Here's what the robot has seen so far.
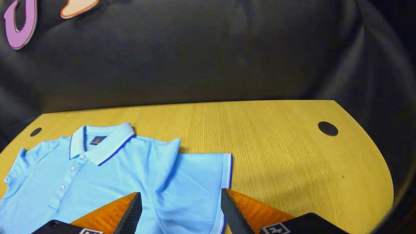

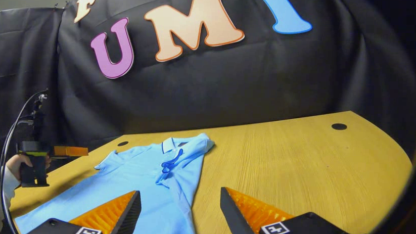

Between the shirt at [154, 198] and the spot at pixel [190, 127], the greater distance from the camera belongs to the spot at pixel [190, 127].
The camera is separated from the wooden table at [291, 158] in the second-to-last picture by 24.2 cm.
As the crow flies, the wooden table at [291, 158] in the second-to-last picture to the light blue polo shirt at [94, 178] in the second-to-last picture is 33.5 cm.
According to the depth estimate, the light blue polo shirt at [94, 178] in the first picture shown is 19.9 cm from the camera.
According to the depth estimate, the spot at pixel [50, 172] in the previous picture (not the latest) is 19.0 cm from the camera.
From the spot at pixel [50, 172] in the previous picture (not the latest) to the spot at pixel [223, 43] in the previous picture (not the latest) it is 49.4 cm.
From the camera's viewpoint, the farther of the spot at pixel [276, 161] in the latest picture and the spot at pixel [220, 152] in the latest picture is the spot at pixel [220, 152] in the latest picture.
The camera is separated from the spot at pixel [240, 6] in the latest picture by 46.7 cm.
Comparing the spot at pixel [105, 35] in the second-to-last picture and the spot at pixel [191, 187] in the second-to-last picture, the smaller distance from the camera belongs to the spot at pixel [191, 187] in the second-to-last picture.
